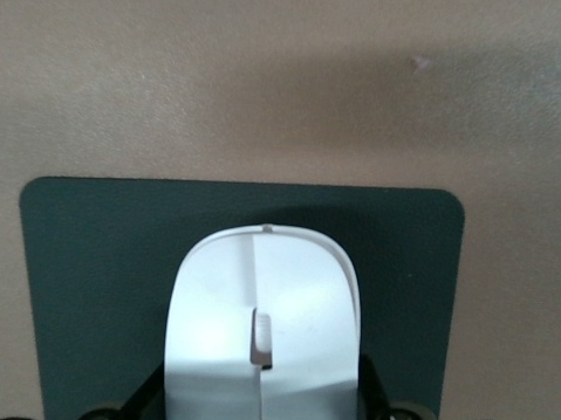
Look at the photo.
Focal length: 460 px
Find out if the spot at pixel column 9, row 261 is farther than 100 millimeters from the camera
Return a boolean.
true
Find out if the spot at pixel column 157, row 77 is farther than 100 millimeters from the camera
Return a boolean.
true
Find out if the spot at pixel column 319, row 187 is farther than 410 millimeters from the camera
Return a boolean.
false
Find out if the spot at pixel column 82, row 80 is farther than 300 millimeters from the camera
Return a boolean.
false
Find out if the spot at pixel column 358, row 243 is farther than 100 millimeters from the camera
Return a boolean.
true
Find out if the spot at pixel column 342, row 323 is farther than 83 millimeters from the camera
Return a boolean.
true
